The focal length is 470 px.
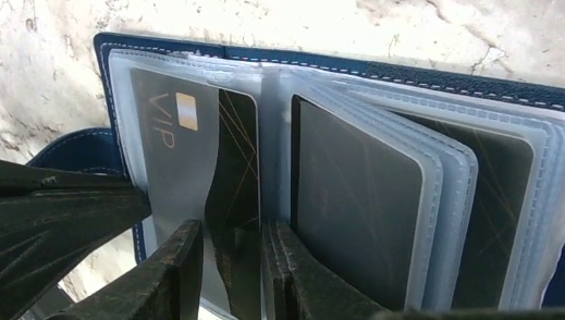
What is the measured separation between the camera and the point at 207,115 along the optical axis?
14.3cm

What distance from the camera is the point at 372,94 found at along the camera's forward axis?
0.384 ft

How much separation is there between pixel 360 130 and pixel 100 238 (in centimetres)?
11.2

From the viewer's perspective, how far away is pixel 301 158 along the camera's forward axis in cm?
13.2

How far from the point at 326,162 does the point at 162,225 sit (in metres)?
0.080

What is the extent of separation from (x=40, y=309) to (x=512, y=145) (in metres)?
0.292

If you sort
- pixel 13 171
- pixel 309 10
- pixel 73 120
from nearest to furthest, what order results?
pixel 309 10 → pixel 13 171 → pixel 73 120

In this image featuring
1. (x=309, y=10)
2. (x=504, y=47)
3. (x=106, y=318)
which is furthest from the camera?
(x=309, y=10)

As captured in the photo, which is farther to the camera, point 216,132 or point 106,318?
point 216,132

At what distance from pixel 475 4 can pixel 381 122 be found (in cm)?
3.2

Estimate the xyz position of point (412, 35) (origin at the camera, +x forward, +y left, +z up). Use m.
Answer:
(0.112, -0.030, 0.029)

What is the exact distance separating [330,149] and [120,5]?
0.322 feet

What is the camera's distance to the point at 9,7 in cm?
21.1

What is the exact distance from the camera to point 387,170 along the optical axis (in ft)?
0.374

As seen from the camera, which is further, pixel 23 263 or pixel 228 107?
pixel 23 263

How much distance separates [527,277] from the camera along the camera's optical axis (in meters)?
0.105

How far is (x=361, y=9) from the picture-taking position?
0.385ft

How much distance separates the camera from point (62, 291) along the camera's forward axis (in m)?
0.270

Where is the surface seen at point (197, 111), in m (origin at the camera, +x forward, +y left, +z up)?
(0.144, 0.026, 0.015)

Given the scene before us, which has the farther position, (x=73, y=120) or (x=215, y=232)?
(x=73, y=120)

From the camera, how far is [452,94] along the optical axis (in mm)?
107

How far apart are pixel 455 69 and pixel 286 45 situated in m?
0.046

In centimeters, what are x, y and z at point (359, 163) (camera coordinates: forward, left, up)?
(11.9, -1.9, -0.1)
